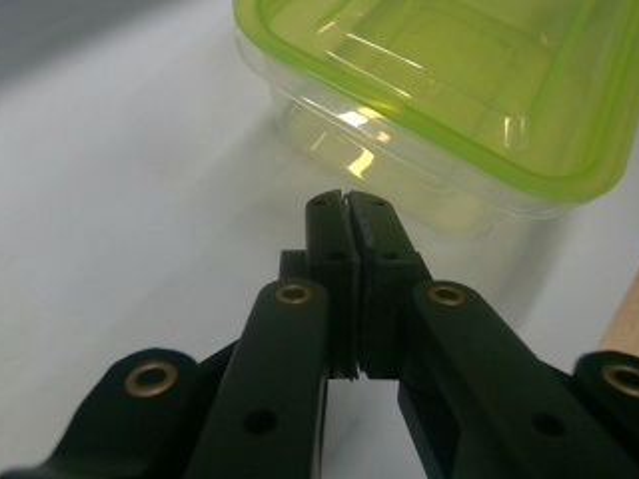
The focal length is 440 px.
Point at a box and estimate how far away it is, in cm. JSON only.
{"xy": [460, 100], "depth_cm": 18.4}
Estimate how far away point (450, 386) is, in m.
0.06
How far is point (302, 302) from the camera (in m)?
0.08
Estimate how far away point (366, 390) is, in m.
0.12
